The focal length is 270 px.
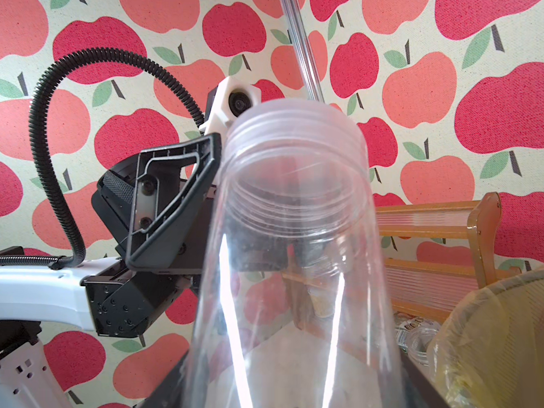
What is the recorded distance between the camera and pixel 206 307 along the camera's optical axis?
0.259 ft

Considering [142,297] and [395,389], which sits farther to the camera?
[142,297]

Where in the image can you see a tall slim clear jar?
[289, 266]

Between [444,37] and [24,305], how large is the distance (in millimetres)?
742

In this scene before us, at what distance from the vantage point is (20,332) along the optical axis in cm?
36.7

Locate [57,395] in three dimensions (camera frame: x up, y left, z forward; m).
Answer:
(-0.248, 0.296, 0.399)

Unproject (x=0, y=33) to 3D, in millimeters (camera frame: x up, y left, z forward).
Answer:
(338, 577, 626)

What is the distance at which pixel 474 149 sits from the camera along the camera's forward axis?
0.529m

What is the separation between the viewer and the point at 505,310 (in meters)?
0.257

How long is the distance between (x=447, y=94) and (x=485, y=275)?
14.94 inches

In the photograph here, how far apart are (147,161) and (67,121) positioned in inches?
24.94

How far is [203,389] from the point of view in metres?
0.069

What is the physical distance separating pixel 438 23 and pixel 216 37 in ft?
1.841

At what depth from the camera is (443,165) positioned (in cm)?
59.6

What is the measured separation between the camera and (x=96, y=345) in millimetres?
719

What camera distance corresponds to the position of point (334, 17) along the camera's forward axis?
2.476 feet

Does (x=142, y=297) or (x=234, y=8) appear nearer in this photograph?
(x=142, y=297)

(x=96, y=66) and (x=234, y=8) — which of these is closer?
(x=96, y=66)
